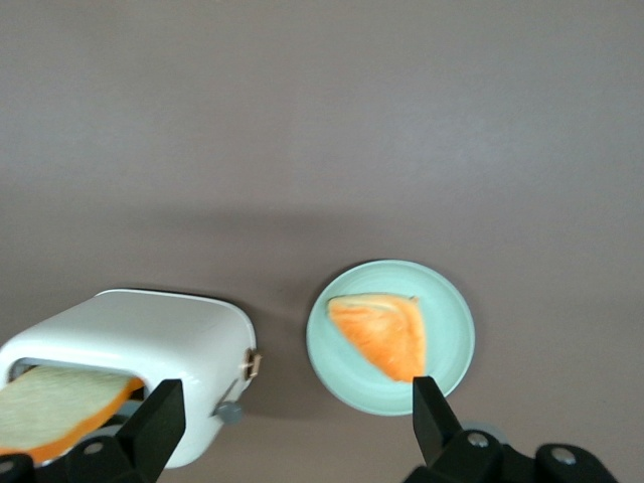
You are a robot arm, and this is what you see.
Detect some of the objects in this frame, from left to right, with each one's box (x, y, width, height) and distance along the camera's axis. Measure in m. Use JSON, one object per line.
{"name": "bread slice", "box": [0, 366, 143, 97], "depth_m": 0.312}
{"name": "white toaster", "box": [0, 289, 259, 179], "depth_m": 0.396}
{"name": "mint green plate", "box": [306, 260, 169, 156], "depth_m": 0.473}
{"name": "bread slice", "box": [328, 294, 99, 88], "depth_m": 0.442}

